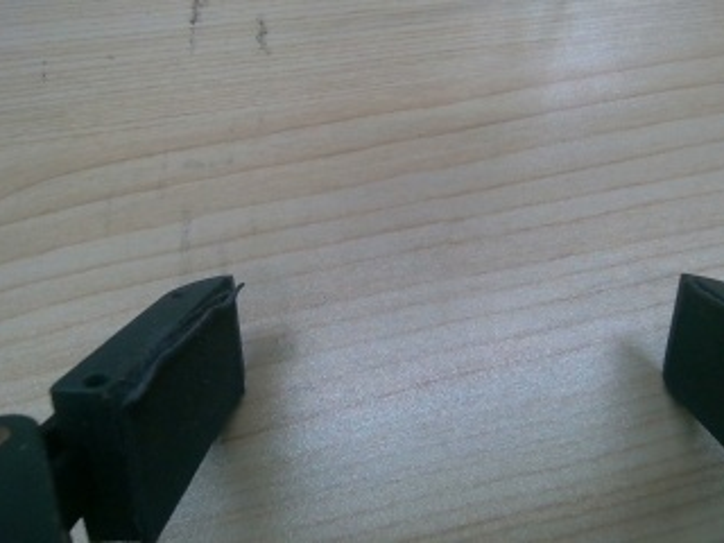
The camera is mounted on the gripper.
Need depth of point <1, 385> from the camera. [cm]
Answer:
10.6 centimeters
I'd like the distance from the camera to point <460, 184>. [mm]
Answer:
120 millimeters
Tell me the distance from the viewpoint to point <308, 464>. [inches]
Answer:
3.7 inches
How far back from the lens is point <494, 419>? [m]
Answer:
0.094 meters
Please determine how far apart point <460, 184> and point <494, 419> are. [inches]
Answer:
2.2 inches
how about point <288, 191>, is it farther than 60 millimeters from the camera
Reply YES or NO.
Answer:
YES
